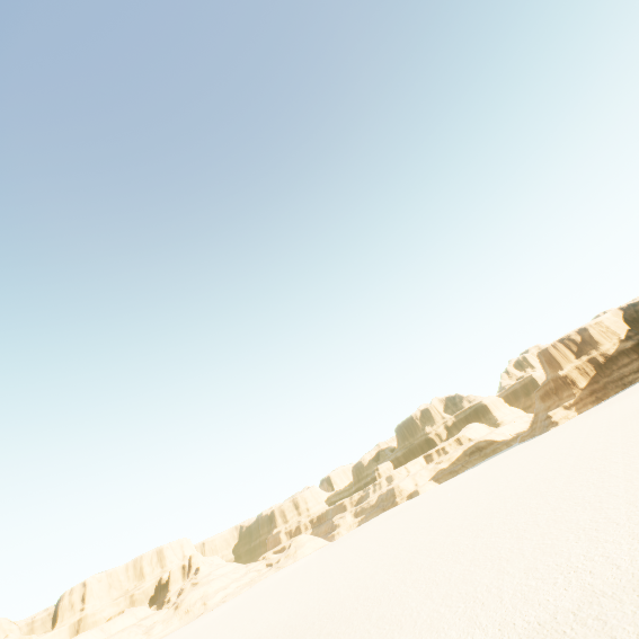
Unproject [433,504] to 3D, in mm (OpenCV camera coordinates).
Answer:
(17339, 28390, 53846)

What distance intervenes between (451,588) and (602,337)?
80518mm

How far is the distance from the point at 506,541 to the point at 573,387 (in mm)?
70972

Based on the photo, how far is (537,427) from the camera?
76864mm

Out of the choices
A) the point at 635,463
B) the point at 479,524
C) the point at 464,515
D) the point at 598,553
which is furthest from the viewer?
the point at 464,515

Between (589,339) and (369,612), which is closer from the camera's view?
(369,612)

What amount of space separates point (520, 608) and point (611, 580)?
2657mm

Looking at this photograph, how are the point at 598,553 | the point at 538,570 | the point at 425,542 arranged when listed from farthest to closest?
the point at 425,542
the point at 538,570
the point at 598,553

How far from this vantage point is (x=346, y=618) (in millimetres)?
18732

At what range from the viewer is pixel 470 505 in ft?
112

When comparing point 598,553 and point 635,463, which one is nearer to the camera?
point 598,553

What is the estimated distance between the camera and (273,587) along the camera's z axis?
5752 centimetres

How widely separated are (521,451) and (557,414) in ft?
53.2

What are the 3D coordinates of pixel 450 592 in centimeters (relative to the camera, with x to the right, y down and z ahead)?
(547, 1148, 1463)

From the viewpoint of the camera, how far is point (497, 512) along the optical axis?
2497 cm

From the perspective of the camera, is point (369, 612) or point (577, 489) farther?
point (577, 489)

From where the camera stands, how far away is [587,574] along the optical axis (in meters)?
10.4

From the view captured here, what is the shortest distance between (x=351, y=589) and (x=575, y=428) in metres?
45.5

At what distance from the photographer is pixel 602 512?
14.6 m

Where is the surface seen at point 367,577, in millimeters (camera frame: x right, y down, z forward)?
(3626, 19434, 26168)

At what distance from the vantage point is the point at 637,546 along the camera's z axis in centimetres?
1050

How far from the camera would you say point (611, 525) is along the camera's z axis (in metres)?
12.9

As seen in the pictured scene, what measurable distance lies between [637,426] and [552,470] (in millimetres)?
7508
